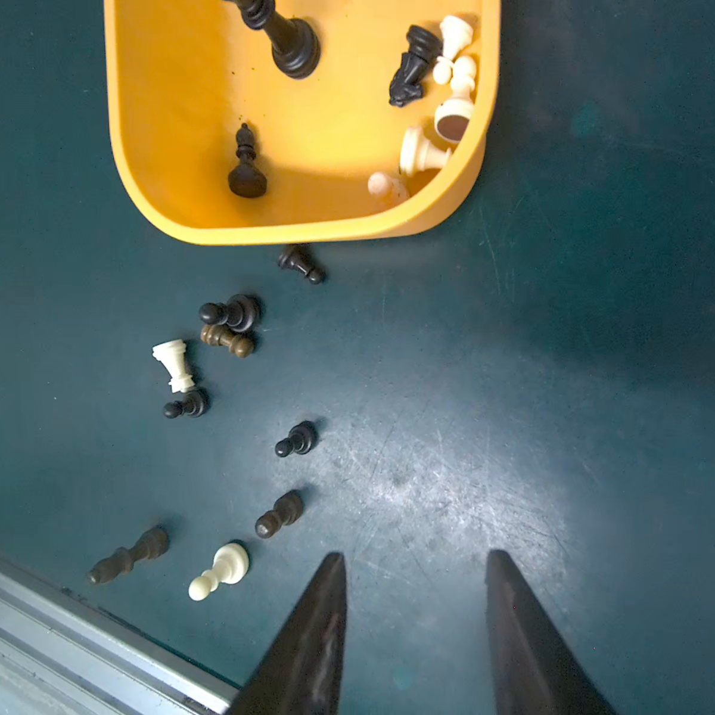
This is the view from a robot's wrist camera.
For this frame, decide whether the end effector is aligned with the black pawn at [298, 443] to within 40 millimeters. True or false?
false
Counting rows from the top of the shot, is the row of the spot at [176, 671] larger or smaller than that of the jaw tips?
larger
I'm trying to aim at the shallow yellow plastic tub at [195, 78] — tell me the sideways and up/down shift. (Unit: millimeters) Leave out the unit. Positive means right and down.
[-108, -114]
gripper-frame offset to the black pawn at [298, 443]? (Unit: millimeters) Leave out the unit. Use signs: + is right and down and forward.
[-60, 56, 118]
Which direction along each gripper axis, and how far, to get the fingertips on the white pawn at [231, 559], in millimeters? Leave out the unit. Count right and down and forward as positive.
[-105, 126, 102]
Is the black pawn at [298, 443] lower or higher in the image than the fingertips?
higher
